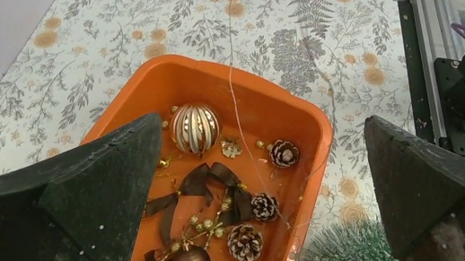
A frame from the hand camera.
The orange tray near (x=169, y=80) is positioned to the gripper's left.
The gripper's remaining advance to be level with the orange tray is 250 mm.
